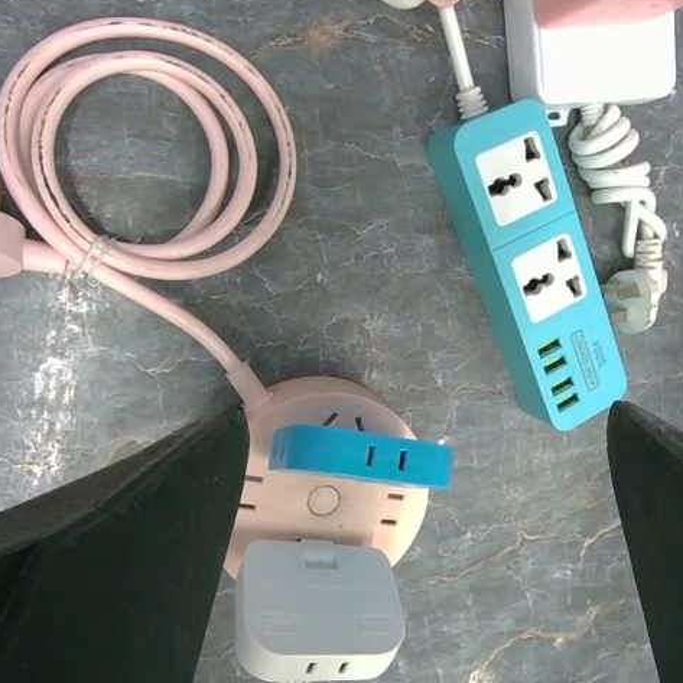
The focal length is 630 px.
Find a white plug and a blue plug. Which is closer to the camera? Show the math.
White plug: pixel (318, 607), depth ≈ 24.3 cm
Blue plug: pixel (322, 451), depth ≈ 21.6 cm
Depths: 21.6 < 24.3
Closer: blue plug
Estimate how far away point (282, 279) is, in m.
0.28
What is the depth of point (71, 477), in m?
0.26
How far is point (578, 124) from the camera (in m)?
0.31
